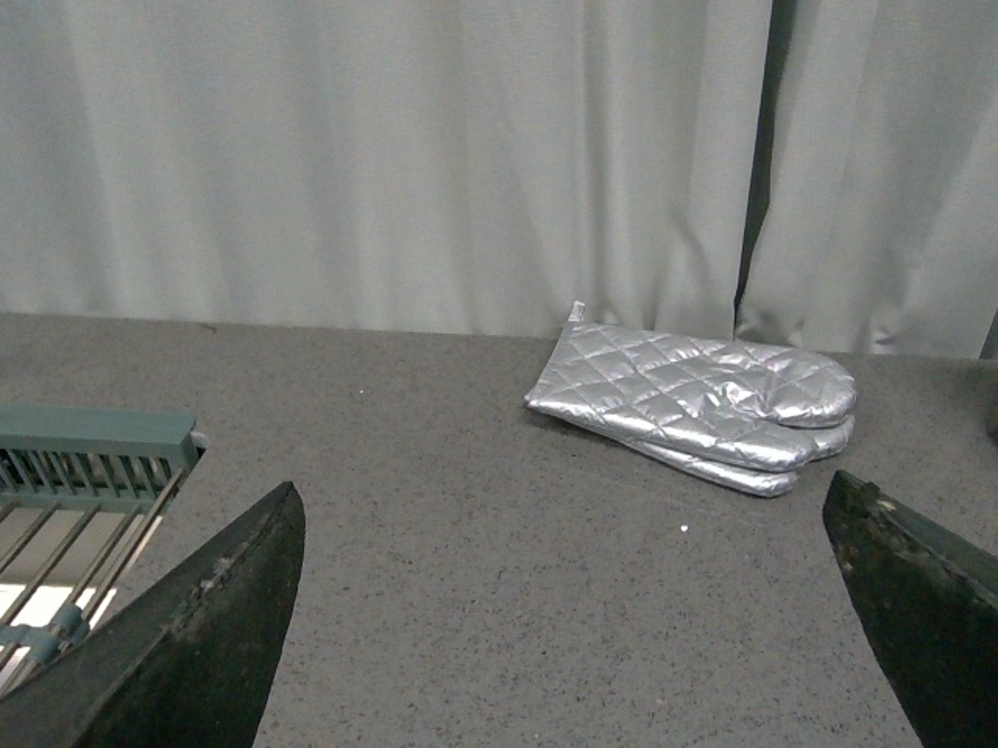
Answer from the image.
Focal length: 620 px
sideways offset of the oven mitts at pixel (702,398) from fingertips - right 15.7 centimetres
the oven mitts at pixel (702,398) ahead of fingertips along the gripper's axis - 35.6 centimetres
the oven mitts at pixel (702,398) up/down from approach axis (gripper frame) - down 19.9 centimetres
